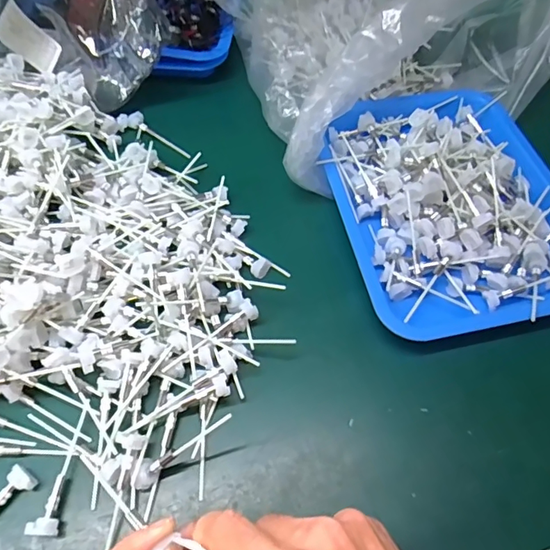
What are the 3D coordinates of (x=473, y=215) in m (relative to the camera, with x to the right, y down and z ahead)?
(0.178, -0.053, 0.418)

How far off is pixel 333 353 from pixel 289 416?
2.46 inches

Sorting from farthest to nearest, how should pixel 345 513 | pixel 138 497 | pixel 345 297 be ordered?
pixel 345 297 → pixel 138 497 → pixel 345 513

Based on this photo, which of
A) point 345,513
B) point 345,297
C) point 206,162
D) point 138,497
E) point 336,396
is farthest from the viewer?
point 206,162

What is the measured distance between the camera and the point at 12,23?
53.8cm

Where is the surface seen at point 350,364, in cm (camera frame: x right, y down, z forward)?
(6.2, 7.2, 39.2)

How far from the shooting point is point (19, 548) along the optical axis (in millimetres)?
329

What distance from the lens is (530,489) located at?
13.85 inches

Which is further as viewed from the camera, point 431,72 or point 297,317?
point 431,72

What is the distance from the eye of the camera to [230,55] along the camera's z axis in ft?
1.994

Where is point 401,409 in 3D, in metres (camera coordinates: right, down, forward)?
(0.099, 0.104, 0.376)

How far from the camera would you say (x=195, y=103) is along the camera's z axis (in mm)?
557

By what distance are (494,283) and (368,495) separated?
20.8cm

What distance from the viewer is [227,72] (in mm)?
596

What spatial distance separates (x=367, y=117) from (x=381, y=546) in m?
0.401

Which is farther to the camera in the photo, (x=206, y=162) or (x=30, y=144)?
(x=206, y=162)

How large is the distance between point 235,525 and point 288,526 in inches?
1.06

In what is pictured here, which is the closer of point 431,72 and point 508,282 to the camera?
point 508,282

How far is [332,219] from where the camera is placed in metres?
0.461

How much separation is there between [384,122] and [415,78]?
0.087m

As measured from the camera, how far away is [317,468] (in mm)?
350

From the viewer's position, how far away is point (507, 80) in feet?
1.747

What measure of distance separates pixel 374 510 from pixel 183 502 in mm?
132
